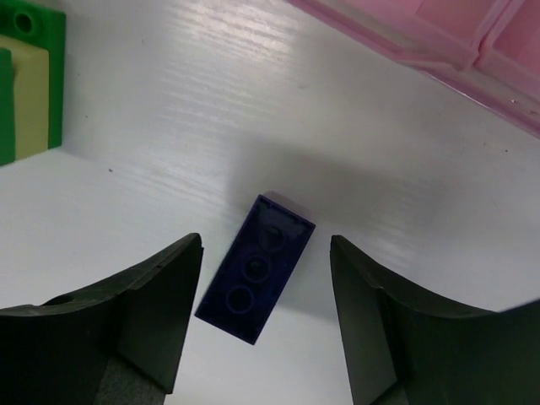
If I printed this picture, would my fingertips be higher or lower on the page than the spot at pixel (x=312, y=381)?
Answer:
higher
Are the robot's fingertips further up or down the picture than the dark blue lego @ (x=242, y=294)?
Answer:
up
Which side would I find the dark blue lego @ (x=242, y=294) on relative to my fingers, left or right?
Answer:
left
